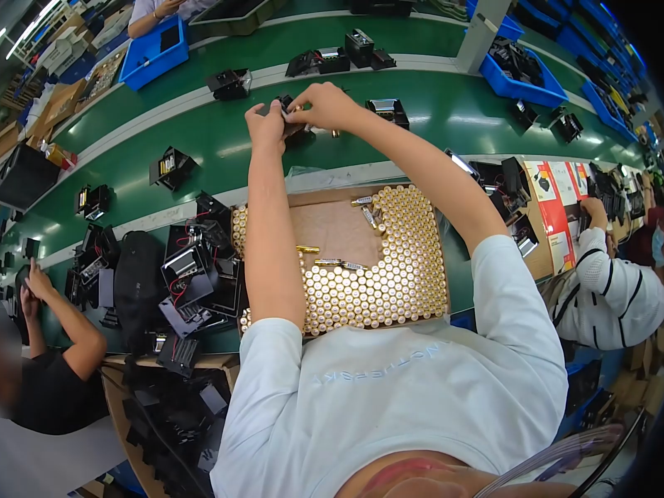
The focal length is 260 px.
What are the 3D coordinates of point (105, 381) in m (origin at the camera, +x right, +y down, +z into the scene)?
(-0.558, 0.337, 0.379)

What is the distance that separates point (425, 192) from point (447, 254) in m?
0.181

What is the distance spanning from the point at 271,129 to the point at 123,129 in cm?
59.5

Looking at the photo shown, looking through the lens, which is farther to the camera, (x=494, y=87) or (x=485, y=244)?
(x=494, y=87)

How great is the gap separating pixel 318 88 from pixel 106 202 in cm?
65.6

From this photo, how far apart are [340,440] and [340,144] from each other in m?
0.581

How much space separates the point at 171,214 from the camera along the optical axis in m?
0.506

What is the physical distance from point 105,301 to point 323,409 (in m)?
0.500

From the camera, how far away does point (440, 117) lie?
0.912 m

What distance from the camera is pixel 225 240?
14.64 inches

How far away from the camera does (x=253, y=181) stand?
38.5 centimetres

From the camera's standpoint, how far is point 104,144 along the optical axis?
54.7cm

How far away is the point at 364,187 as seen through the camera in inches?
19.07

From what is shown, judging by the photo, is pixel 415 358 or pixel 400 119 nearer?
pixel 415 358

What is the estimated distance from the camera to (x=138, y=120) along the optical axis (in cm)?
53.1

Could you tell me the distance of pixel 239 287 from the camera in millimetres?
373

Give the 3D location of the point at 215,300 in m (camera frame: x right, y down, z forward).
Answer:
(-0.210, 0.094, 0.423)

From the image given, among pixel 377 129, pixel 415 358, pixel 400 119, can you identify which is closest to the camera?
pixel 415 358

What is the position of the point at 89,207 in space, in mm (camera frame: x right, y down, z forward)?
(-706, -130, 483)

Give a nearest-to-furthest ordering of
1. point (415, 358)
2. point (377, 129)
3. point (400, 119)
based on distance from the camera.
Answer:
point (415, 358) < point (377, 129) < point (400, 119)

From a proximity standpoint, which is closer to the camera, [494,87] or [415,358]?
[415,358]

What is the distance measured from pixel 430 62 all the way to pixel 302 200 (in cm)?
65.6

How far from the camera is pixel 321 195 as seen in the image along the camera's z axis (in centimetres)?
46.4
